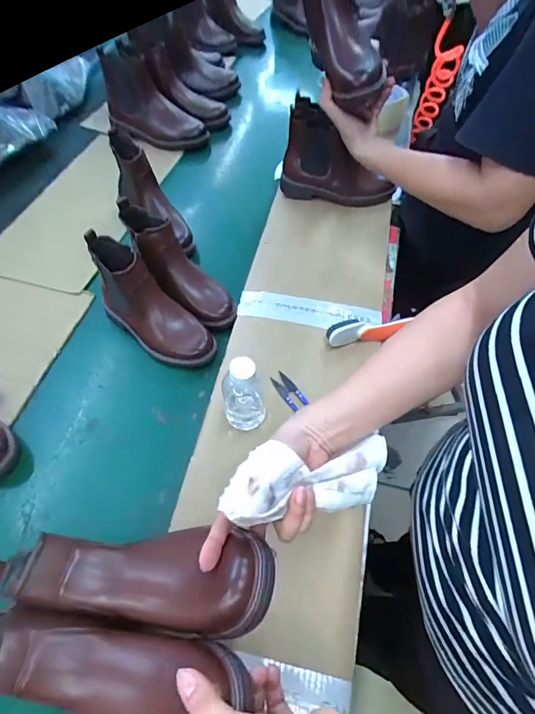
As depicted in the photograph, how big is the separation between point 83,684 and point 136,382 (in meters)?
0.404

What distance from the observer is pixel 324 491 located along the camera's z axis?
37.5 cm

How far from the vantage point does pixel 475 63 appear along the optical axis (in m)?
0.593

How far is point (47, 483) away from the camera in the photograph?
57.8cm

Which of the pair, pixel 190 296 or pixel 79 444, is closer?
pixel 79 444

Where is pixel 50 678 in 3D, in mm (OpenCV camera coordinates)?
(-178, 263, 329)

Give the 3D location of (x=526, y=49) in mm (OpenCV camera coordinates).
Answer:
(310, -367, 480)

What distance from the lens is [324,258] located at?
799 mm

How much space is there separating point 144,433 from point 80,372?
0.159m

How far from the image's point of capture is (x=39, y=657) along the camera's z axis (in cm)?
33.2

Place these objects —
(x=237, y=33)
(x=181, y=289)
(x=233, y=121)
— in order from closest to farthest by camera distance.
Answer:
(x=181, y=289), (x=233, y=121), (x=237, y=33)

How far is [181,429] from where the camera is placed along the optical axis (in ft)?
2.053

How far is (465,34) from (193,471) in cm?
105.2

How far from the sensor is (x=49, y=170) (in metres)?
1.035

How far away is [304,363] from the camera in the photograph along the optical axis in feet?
2.209

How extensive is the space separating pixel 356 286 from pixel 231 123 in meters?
0.573

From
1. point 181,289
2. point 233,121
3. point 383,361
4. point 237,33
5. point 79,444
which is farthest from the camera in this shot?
point 237,33

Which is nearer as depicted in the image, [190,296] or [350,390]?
[350,390]

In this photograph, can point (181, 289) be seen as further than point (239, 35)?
No

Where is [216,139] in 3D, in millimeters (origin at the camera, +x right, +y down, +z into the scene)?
(-132, -559, 1033)

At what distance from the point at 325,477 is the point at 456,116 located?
63.1 centimetres

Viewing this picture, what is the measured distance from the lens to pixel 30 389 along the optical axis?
2.137 feet

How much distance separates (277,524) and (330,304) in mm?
419
